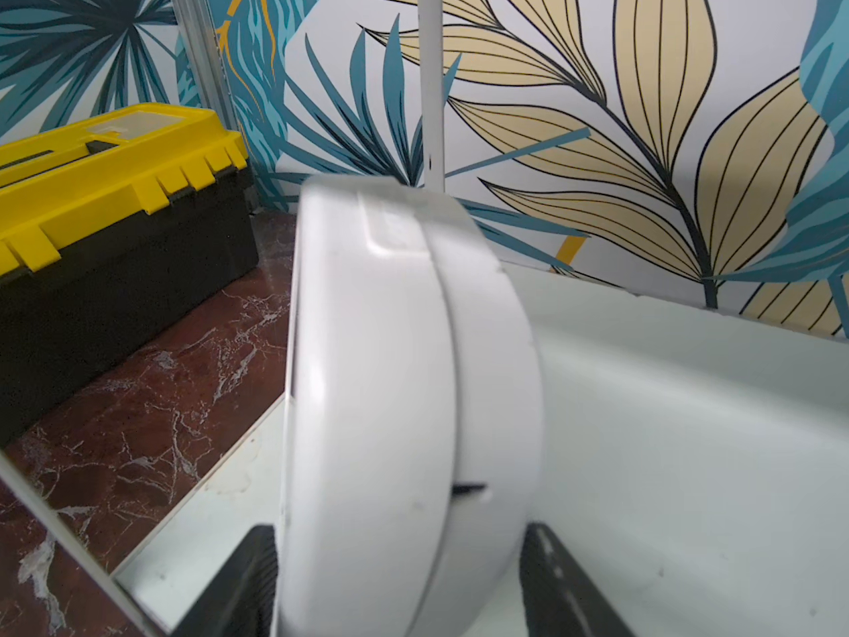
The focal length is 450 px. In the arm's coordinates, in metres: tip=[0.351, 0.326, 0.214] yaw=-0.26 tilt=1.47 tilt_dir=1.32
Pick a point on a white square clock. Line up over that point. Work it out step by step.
White square clock: pixel (410, 393)
Where the gripper would land: (398, 546)
Error right in the image ≈ 0.005 m
Error up in the image ≈ -0.002 m
Image right, in the arm's axes = (cos(yaw), sin(yaw)) = (cos(-0.26), sin(-0.26)) = (0.966, -0.257)
Image up, in the arm's axes = (-sin(yaw), cos(yaw)) = (0.257, 0.966)
Move = error right × image right + error up × image up = 0.005 × (0.966, -0.257) + (-0.002) × (0.257, 0.966) = (0.004, -0.003) m
Target = tip + move = (0.351, 0.326) + (0.004, -0.003) = (0.355, 0.323) m
Length of the move = √(0.004² + (-0.003)²) = 0.005 m
Lined up before the move (within 0.02 m)? 0.005 < 0.02, so yes
